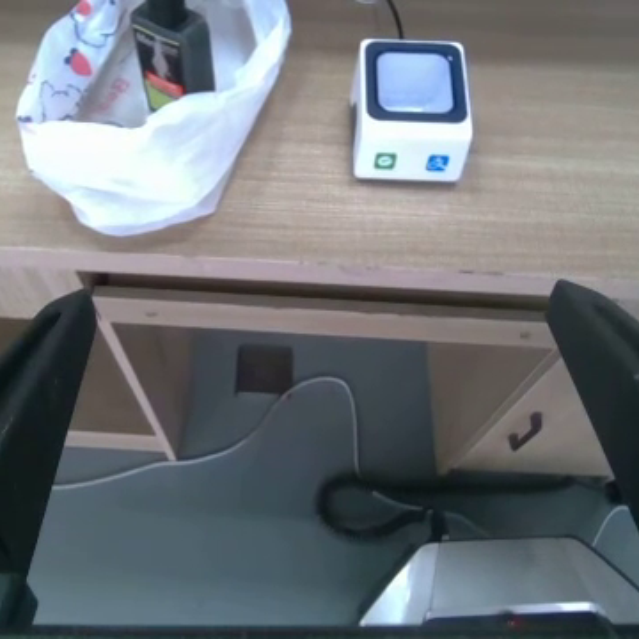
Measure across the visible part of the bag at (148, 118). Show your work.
Actual size: about 19.1 cm
Edge pixels: (18, 118), (254, 118)
Size in pixels = 254 - 18 = 236 px
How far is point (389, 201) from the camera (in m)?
0.515
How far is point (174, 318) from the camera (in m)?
0.611
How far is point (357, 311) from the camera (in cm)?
56.6
